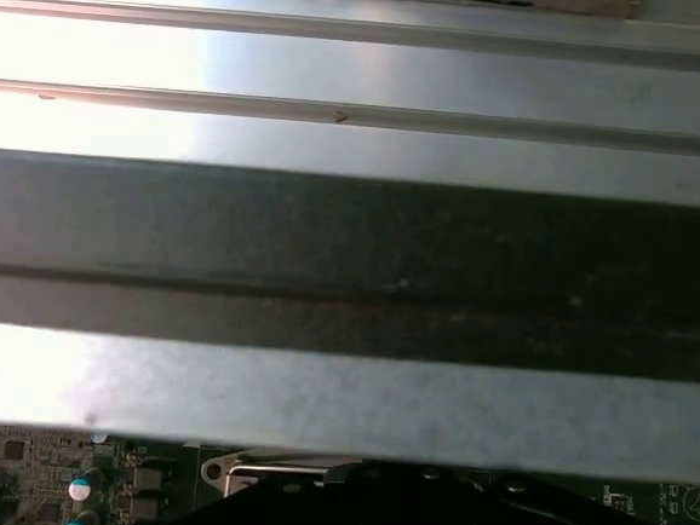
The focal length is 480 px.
1. How far away from the viewer does the spot at column 653, row 105 sit (cm)? Reply in plain English.
Depth: 21.1 centimeters.
2. Please tell me the depth of the spot at column 594, row 119 as seen from the camera. I need it in cm. Reply in plain English.
Depth: 21.1 centimeters.
3. Can you tell how far the spot at column 371, row 241 is from the camera (cm)? Reply in plain English.
About 3.1 centimeters from the camera.
4. How far does the spot at column 431, row 127 lie from the point of view of this shot (cm)? Reply in plain English.
Roughly 21.4 centimeters from the viewpoint.
5. how far the spot at column 275, row 195 from the spot at column 594, row 119
I need it in cm. Reply in plain English.
Somewhere around 22.2 centimeters.
6. Compute the depth of the spot at column 141, row 323 in camera coordinates. I need it in cm. Reply in plain English.
Somewhere near 3.2 centimeters.
7. Guess how far the spot at column 275, row 195 is from the lens. I need it in cm. Reply in plain English.
About 3.1 centimeters from the camera.
8. In this image, is the spot at column 413, row 81 over 40 centimeters away from the camera? Yes or no?
no
